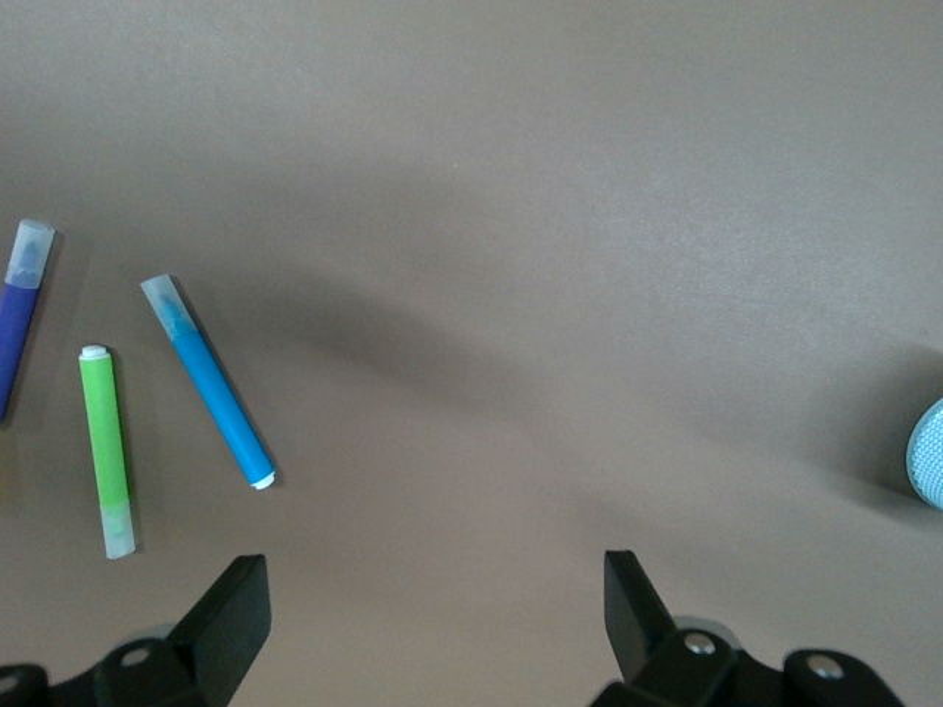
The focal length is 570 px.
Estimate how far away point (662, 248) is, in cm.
29.3
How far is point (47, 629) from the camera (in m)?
0.376
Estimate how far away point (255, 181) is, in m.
0.298
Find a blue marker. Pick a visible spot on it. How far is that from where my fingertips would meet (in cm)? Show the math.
Where the fingertips would meet: pixel (437, 563), depth ≈ 16.4 cm
Blue marker: pixel (158, 287), depth ≈ 30.6 cm
Forward = object depth - fingertip depth = 30.6 - 16.4 = 14.2 cm
Right of the fingertips ≈ -16.0 cm
Down from the fingertips ≈ -9.6 cm
Distance = √(forward² + right² + down²) = √(14.2² + (-16.0)² + (-9.6)²) = 23.4 cm
